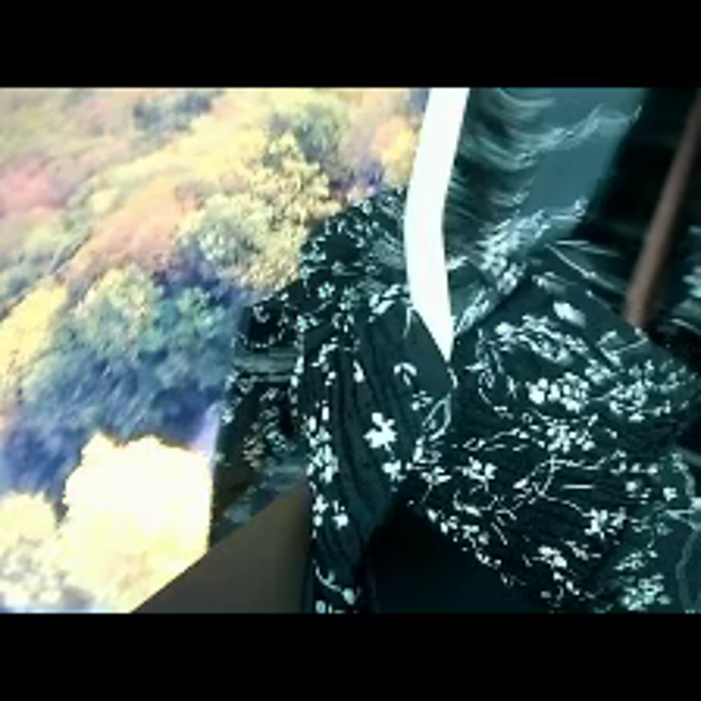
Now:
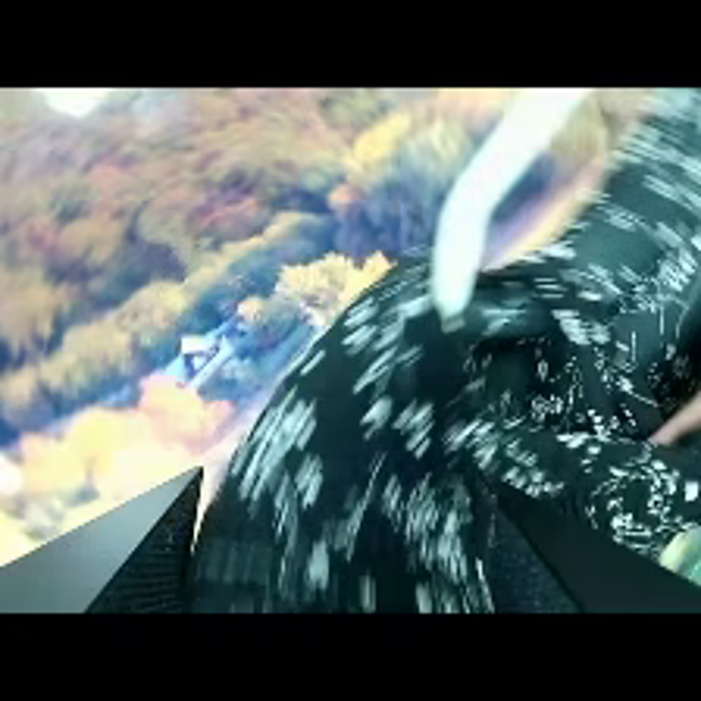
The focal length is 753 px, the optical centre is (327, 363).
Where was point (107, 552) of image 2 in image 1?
on the gripper
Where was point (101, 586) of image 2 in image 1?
on the gripper
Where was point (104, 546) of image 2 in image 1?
on the gripper
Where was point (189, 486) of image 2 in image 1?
on the gripper
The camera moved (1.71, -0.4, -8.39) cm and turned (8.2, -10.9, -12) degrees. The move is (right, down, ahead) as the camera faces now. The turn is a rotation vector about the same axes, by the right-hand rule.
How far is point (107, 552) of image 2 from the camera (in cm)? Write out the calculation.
In image 1: it moves with the camera, so can't triangulate
Estimated depth ≈ 10.5 cm
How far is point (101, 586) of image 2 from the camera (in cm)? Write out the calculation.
In image 1: it moves with the camera, so can't triangulate
Estimated depth ≈ 9.5 cm
